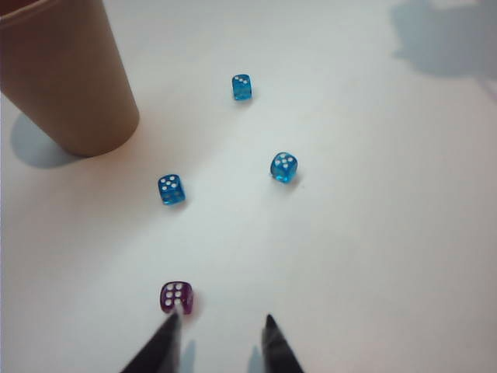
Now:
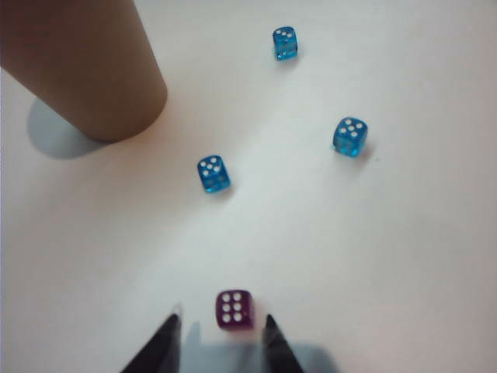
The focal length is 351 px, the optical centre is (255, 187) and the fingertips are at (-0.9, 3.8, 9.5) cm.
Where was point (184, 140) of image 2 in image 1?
[150, 159]
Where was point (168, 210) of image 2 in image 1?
[131, 217]
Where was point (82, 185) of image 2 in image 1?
[58, 191]
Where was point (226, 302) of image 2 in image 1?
[169, 290]
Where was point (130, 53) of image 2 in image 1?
[109, 87]
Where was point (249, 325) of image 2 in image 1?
[186, 310]
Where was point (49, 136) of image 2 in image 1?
[30, 147]
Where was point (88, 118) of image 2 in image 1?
[68, 136]
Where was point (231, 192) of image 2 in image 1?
[185, 205]
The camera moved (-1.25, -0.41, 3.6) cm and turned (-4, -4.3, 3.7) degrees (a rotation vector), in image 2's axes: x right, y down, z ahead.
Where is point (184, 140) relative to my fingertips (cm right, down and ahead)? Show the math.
Match in image 1: (150, 159)
Lens distortion: small
Corrected for the turn = (150, 159) rotated by (4, 4.3, -3.7) degrees = (175, 141)
Parallax in x = 175 − 184 = -9 px, too small to triangulate
Depth ≈ 17.8 cm
Right of the camera = (x − centre x) × depth ÷ focal length = (184 − 255) × 17.8 ÷ 351 = -3.6 cm
Down from the camera = (y − centre y) × depth ÷ focal length = (140 − 187) × 17.8 ÷ 351 = -2.4 cm
Offset = (right, down, depth) − fingertips = (-3.6, -2.4, 17.8) − (-0.9, 3.8, 9.5) = (-2.7, -6.2, 8.3) cm
Between the fingers? no
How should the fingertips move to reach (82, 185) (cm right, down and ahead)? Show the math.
Match in image 1: (58, 191)
Lens distortion: small
Corrected for the turn = (58, 191) rotated by (4, 4.3, -3.7) degrees = (91, 178)
Parallax in x = 91 − 82 = 9 px, too small to triangulate
Depth ≈ 17.5 cm
Right of the camera = (x − centre x) × depth ÷ focal length = (82 − 255) × 17.5 ÷ 351 = -8.6 cm
Down from the camera = (y − centre y) × depth ÷ focal length = (185 − 187) × 17.5 ÷ 351 = -0.1 cm
Offset = (right, down, depth) − fingertips = (-8.6, -0.1, 17.5) − (-0.9, 3.8, 9.5) = (-7.7, -3.9, 8.0) cm
Between the fingers? no
